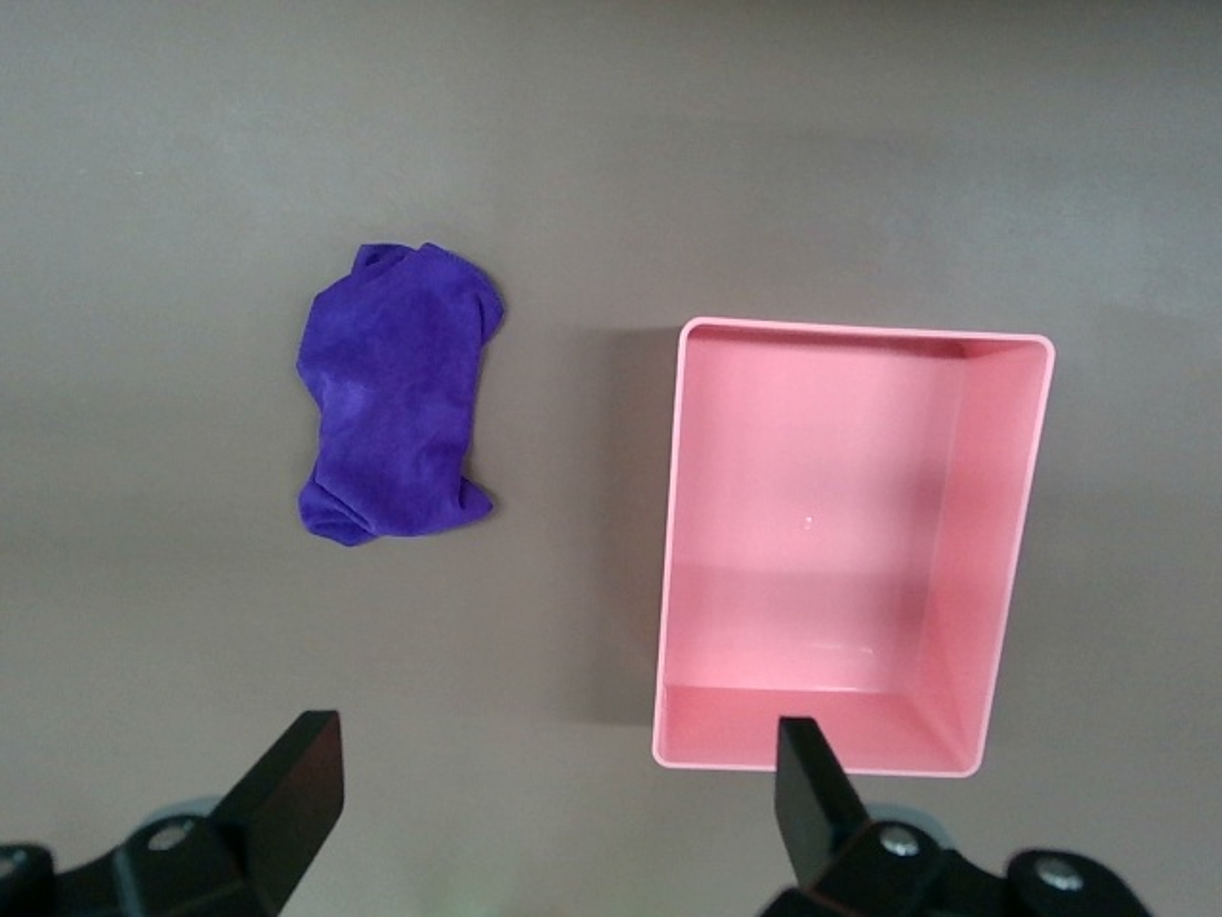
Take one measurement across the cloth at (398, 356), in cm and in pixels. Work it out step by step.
Physical size ≈ 21.7 cm
Edge pixels: (388, 534), (405, 246)
Size in the image = √((405 − 388)² + (534 − 246)²) = 289 px
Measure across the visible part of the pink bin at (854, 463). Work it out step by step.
Physical size ≈ 25.1 cm
Edge pixels: (666, 538), (1015, 561)
Size in the image = √((1015 − 666)² + (561 − 538)²) = 350 px
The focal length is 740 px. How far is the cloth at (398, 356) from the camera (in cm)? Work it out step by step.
Depth = focal length × physical size ÷ size in the image = 740 × 21.7 ÷ 289 = 55.6 cm
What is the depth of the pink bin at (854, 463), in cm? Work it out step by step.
Depth = focal length × physical size ÷ size in the image = 740 × 25.1 ÷ 350 = 53.1 cm
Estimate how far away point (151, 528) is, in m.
0.60
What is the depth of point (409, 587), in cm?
60.9
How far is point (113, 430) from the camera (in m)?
0.58
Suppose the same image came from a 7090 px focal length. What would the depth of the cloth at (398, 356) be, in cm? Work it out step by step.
Depth = focal length × physical size ÷ size in the image = 7090 × 21.7 ÷ 289 = 532.4 cm
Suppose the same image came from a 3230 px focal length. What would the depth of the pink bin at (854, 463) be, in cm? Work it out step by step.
Depth = focal length × physical size ÷ size in the image = 3230 × 25.1 ÷ 350 = 231.6 cm
